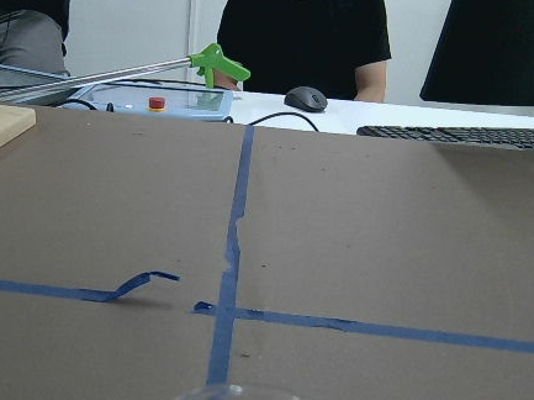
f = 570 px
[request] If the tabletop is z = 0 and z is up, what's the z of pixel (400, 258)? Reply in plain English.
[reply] It's 0.0 in up.
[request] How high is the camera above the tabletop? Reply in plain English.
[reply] It's 7.1 in up.
